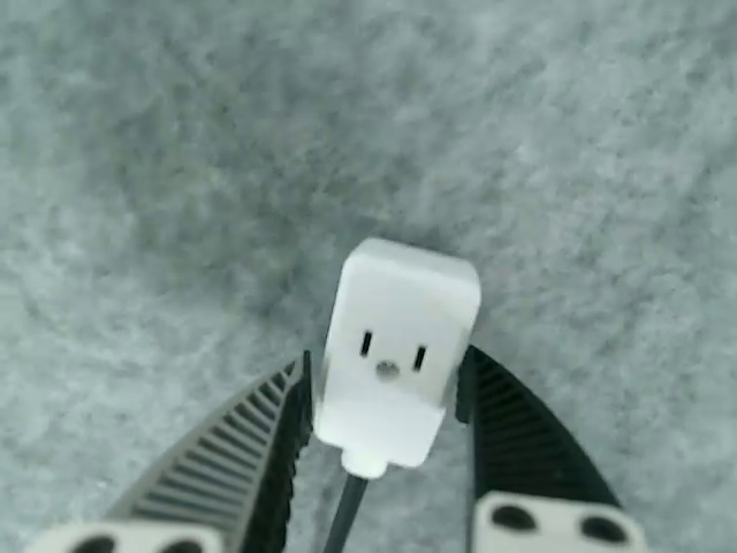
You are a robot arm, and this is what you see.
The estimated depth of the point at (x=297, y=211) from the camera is 4.8 inches.
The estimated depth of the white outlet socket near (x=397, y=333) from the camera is 4.4 inches.
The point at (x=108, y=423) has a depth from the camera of 5.7 inches.
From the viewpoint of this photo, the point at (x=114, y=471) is 6.0 inches away.
